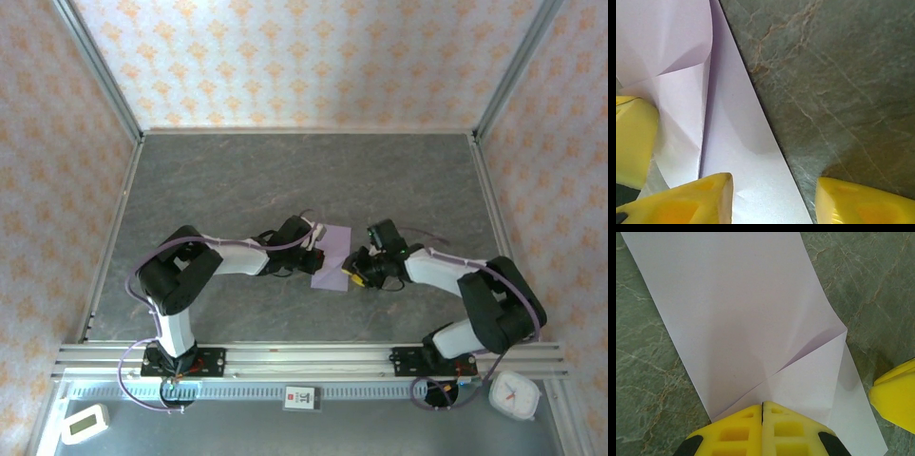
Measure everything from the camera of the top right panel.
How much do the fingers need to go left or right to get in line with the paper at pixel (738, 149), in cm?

Roughly 1.5 cm left for the paper at pixel (738, 149).

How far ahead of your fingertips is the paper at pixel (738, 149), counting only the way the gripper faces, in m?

The paper at pixel (738, 149): 0.017 m.

